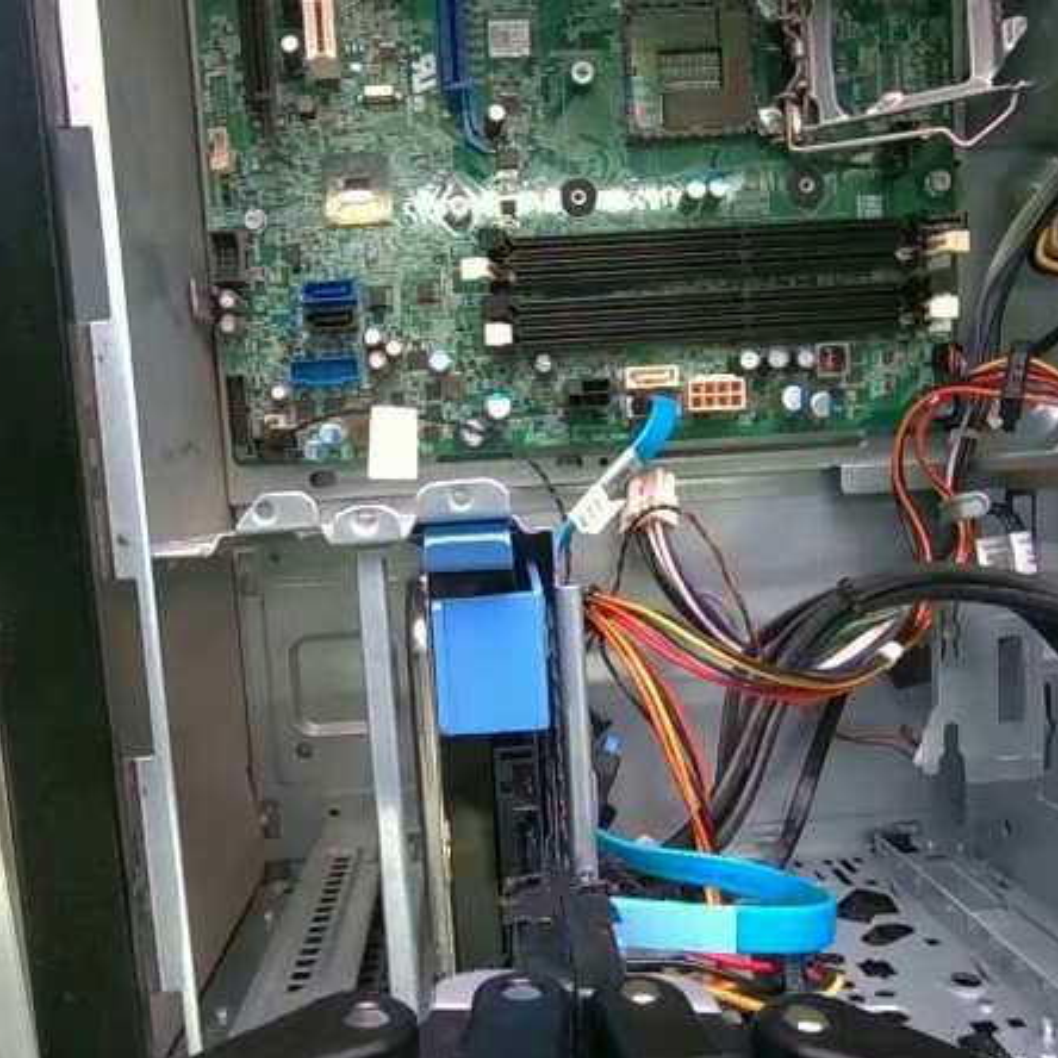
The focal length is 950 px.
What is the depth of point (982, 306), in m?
0.311
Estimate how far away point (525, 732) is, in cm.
18.3
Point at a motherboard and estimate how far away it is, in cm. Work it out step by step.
Position in the image: (511, 220)
Edge pixels: (210, 233), (961, 233)
Size in the image = 961 - 210 = 751 px
Actual size ~ 23.9 cm
Depth = focal length * actual size / size in the image = 950 * 23.9 / 751 = 30.2 cm
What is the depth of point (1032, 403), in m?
0.289
